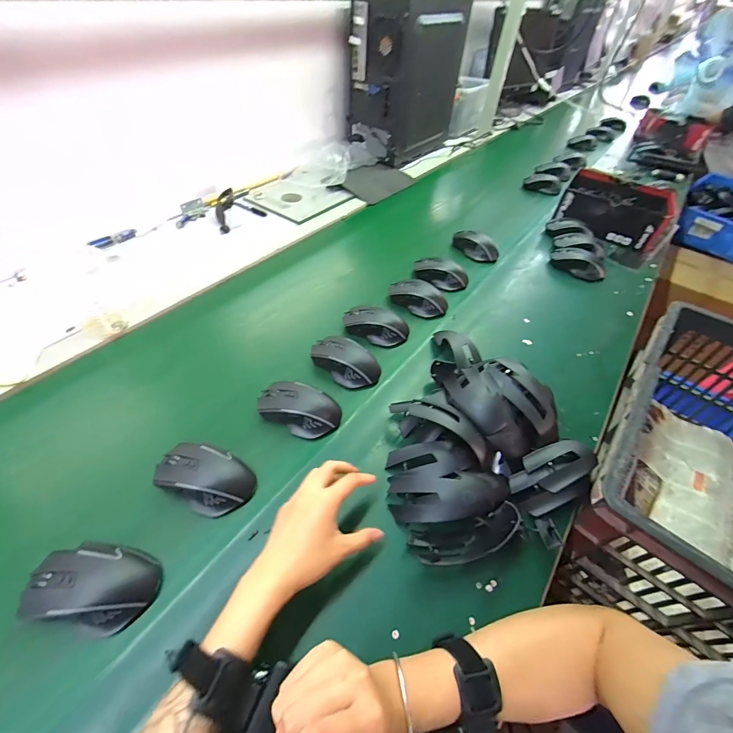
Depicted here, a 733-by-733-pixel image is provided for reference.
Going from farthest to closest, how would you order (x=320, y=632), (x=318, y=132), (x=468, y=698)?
(x=318, y=132) → (x=320, y=632) → (x=468, y=698)

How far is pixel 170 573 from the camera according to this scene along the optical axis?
14.94 inches

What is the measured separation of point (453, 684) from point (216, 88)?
1156 mm

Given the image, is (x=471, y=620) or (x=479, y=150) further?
(x=479, y=150)

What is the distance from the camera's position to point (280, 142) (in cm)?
100.6

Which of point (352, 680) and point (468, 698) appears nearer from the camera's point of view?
point (352, 680)

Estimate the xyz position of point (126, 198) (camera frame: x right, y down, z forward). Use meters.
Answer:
(-0.528, -0.370, 0.785)

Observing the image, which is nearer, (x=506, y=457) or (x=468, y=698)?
(x=468, y=698)

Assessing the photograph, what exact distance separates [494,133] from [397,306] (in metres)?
1.165

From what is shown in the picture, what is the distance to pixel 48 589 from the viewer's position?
13.15 inches

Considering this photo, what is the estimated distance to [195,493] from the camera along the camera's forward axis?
1.330 feet

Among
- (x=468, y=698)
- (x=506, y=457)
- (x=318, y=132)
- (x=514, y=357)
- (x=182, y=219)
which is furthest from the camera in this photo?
(x=318, y=132)

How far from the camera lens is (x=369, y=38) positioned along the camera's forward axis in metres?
0.937

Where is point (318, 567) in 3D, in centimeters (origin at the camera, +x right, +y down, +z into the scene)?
(-4.4, 18.4, 32.6)

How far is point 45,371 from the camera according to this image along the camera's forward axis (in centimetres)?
53.6

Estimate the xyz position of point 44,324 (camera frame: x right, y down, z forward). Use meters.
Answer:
(-0.590, -0.077, 0.653)

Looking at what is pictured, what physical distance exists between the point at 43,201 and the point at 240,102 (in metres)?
0.508

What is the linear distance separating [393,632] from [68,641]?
0.980 feet

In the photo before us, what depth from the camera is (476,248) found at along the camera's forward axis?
2.680 feet

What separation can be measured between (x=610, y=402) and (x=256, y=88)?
1073mm

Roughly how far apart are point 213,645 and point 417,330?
513 millimetres

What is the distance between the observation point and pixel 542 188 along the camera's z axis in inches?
41.44

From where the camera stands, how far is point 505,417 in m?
0.453
